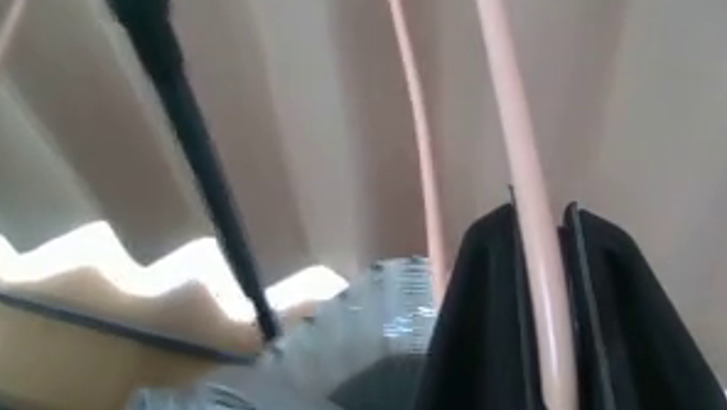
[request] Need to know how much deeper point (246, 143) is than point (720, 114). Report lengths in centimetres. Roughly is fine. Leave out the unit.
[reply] 22
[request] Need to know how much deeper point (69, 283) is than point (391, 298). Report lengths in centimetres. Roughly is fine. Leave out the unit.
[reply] 42
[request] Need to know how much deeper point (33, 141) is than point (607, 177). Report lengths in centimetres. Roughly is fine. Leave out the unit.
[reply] 18
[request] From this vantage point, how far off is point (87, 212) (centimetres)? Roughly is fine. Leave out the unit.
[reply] 122
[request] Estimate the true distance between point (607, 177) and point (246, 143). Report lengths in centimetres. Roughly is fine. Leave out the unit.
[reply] 43
